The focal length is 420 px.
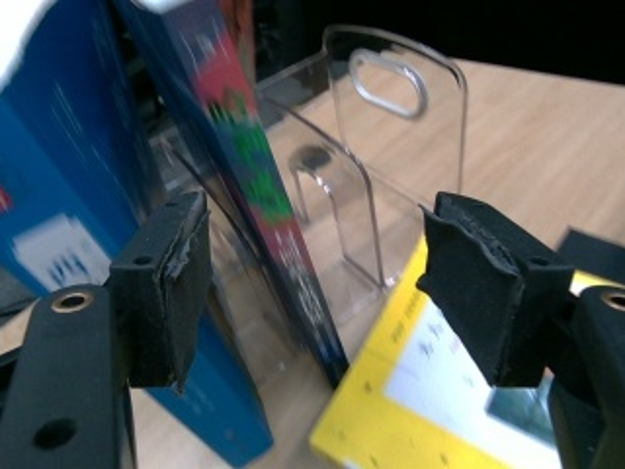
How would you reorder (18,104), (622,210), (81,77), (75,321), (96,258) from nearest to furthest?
(75,321), (18,104), (96,258), (81,77), (622,210)

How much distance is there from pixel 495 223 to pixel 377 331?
16.0cm

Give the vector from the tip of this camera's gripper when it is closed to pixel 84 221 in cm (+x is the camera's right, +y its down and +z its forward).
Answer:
(-6.8, -1.0, 0.2)

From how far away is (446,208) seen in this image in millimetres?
101

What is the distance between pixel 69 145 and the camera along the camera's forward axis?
4.66 inches

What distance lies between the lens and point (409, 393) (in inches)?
8.56

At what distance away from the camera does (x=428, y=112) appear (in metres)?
0.293

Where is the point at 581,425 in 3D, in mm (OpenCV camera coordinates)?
(41, 29, 66)

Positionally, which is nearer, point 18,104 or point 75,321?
point 75,321

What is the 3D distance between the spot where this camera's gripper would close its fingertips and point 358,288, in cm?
21.7

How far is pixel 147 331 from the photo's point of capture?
77 millimetres

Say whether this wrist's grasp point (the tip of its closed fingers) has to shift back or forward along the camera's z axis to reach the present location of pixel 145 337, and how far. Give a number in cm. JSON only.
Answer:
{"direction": "back", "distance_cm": 3.6}

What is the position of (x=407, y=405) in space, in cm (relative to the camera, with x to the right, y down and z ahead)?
(4.7, 8.6, 21.4)

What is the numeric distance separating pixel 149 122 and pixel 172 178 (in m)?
1.817

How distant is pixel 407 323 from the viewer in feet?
0.782

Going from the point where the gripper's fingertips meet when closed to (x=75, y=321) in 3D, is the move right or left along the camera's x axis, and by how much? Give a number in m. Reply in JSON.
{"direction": "left", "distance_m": 0.042}

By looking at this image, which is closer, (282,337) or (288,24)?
(282,337)

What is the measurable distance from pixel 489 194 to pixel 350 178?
0.175 m

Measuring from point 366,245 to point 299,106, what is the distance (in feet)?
0.532

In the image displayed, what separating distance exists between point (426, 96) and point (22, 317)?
0.392 m

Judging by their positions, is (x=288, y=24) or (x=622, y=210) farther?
(x=288, y=24)

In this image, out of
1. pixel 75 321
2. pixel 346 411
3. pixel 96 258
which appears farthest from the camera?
pixel 346 411

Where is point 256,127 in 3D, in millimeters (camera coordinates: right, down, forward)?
(-18, -35, 138)

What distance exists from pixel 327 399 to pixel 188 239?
0.710 ft

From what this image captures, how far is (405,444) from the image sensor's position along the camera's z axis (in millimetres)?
203

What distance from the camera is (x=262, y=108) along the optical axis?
0.334m

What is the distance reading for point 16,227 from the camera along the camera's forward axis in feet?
0.351
